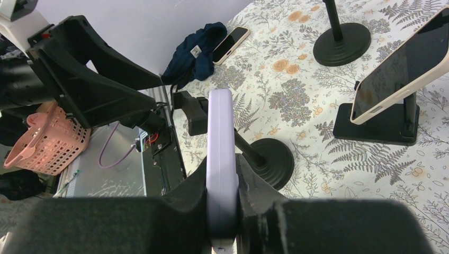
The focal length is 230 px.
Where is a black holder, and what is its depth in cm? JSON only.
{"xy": [343, 42], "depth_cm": 47.0}
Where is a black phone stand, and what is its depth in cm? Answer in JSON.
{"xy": [390, 128], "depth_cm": 35.1}
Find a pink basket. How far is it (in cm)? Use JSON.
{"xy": [53, 142], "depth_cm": 86.4}
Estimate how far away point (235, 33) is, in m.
0.739
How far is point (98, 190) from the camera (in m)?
0.728
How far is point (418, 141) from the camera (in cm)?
32.9
